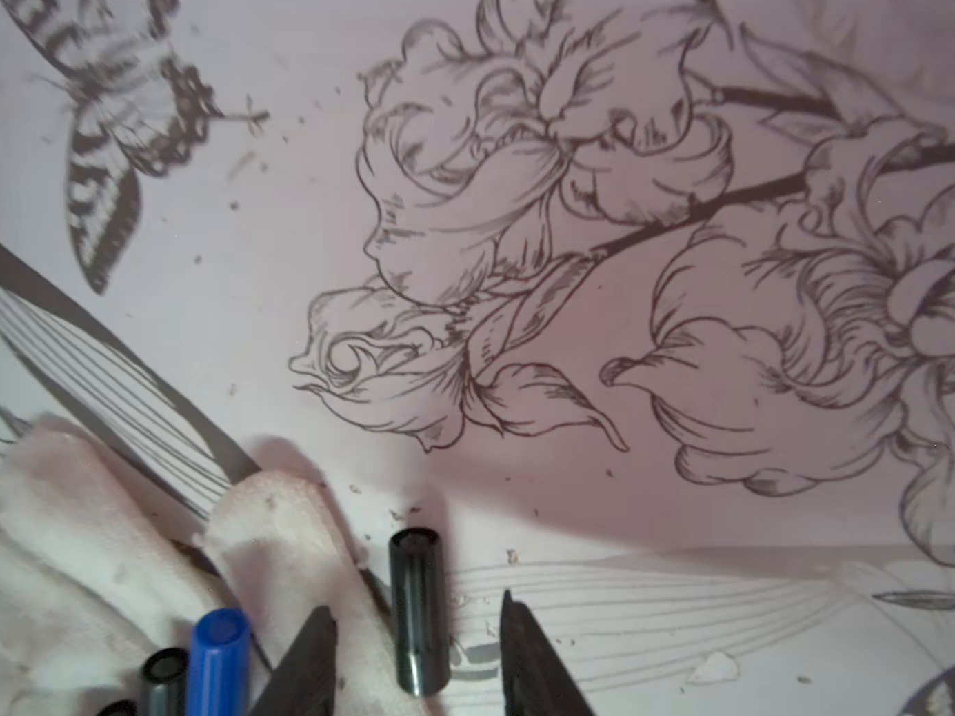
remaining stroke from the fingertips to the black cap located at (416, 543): 0.021 m
